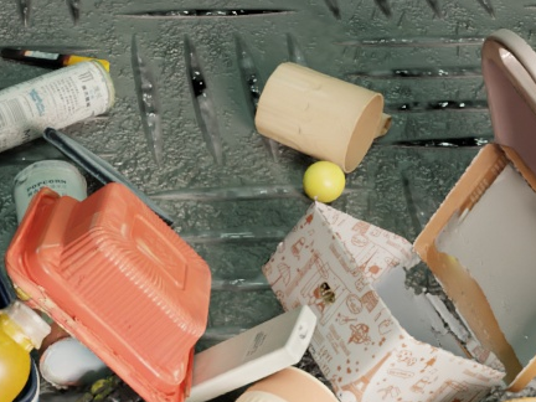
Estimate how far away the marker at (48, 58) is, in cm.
125.4
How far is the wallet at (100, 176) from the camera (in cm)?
106.6
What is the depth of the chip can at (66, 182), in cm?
99.2
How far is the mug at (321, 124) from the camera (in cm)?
116.4
